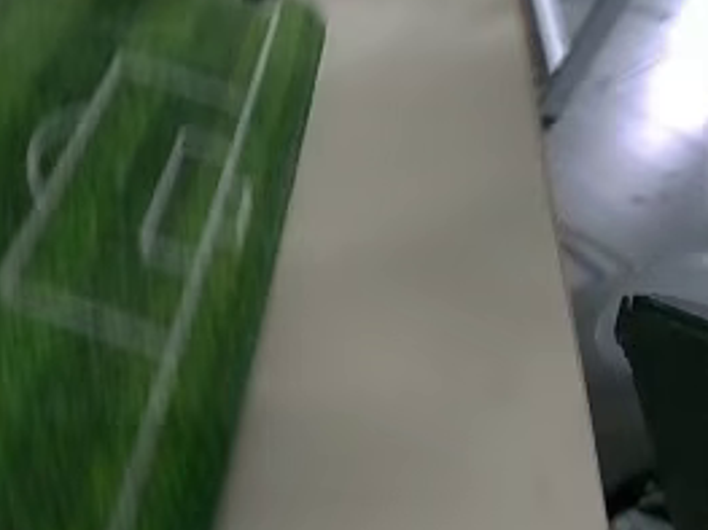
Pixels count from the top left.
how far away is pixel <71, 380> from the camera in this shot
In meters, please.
approx. 0.164 meters
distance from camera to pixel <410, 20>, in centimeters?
approx. 29.9 centimeters
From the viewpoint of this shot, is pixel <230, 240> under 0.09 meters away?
no
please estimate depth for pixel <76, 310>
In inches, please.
approx. 6.9 inches
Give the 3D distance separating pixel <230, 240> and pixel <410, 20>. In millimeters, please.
approx. 121 millimeters
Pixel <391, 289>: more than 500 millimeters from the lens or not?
no
